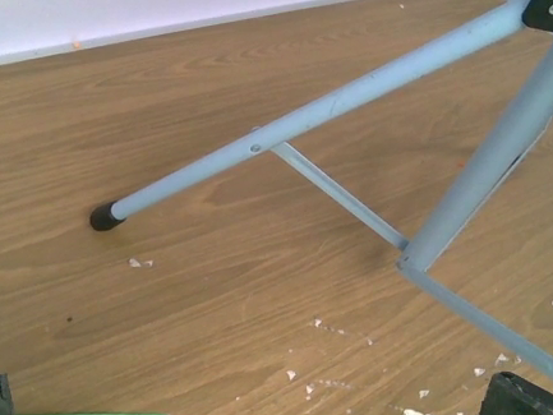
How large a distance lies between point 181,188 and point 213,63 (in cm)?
25.5

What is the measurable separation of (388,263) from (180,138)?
210 mm

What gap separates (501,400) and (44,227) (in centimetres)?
34.9

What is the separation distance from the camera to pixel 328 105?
251 millimetres

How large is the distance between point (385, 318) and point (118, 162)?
0.25m

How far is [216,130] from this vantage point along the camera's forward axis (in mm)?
465

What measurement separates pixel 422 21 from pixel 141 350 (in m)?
0.55

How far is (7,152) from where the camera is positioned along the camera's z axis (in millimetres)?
400

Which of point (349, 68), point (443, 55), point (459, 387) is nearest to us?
point (443, 55)

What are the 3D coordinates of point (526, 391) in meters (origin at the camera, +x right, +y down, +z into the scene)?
(0.041, 0.030, 0.084)

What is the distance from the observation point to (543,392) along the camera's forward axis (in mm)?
83

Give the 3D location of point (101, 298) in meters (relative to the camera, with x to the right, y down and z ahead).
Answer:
(-0.122, 0.063, 0.339)

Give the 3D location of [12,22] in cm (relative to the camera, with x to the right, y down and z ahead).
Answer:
(-25.6, -18.0, 47.1)

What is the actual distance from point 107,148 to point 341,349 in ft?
0.83

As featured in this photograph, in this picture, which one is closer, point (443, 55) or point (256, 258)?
point (443, 55)

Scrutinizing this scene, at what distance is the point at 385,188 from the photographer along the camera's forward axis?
46.3 centimetres

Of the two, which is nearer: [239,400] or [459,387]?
[239,400]

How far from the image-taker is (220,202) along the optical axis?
0.41 meters

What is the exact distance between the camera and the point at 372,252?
1.357ft

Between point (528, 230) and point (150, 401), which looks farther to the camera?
point (528, 230)

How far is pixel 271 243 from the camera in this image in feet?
1.31

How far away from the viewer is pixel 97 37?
20.84 inches

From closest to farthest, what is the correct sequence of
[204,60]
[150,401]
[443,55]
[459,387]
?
[443,55], [150,401], [459,387], [204,60]
